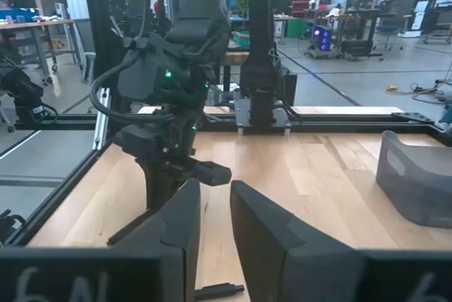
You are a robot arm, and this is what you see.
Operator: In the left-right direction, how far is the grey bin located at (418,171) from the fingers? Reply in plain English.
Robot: 27.6 cm to the right, more or less.
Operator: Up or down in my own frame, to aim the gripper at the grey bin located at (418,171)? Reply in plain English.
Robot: You'd move down.
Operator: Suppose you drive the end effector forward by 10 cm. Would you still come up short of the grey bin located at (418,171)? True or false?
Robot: True.
